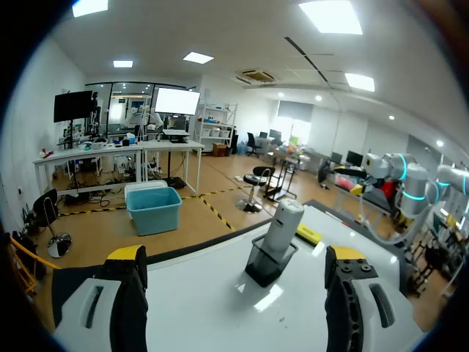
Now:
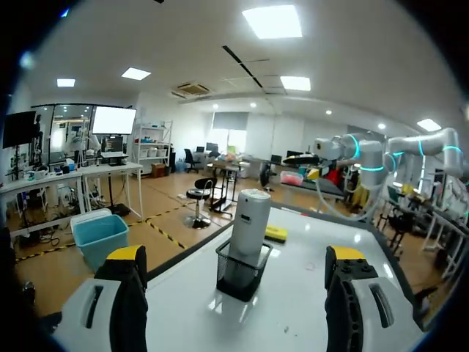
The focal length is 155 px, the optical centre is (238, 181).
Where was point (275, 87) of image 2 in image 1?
[339, 83]
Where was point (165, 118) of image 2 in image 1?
[230, 101]
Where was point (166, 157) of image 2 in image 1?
[229, 138]
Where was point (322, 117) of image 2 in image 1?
[386, 122]
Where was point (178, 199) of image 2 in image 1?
[235, 180]
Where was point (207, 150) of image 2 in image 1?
[270, 137]
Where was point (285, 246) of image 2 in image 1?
[314, 250]
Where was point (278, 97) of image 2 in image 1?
[342, 94]
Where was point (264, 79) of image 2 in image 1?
[329, 74]
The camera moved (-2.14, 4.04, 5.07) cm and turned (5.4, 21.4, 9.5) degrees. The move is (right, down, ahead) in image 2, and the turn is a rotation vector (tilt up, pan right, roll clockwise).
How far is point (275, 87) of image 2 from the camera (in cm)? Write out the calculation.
Match in image 1: (339, 83)
Lens distortion: too large to triangulate
Depth ≈ 313.4 cm
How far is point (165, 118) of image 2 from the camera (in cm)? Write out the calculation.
Match in image 1: (230, 101)
Lens distortion: too large to triangulate
Depth ≈ 450.4 cm
